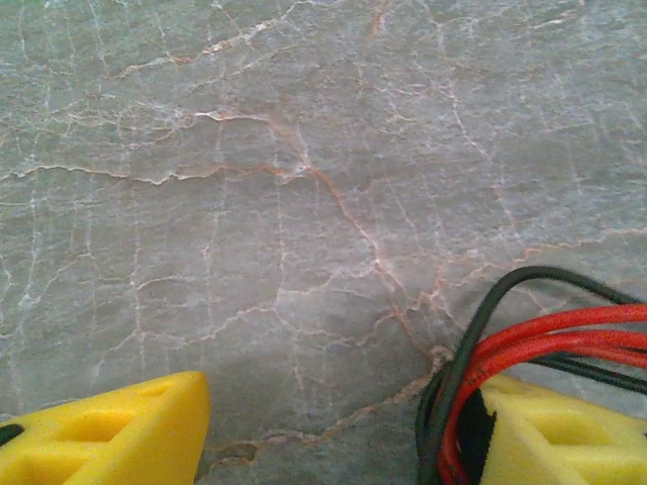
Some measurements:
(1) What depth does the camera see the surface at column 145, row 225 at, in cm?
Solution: 12.2 centimetres
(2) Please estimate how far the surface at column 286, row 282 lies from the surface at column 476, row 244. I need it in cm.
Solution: 5.4 centimetres
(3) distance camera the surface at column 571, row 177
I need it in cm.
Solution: 10.9 centimetres
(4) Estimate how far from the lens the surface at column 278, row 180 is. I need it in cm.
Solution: 12.0 centimetres
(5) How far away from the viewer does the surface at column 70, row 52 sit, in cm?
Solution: 14.0 centimetres
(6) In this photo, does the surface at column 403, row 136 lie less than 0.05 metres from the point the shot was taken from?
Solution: No
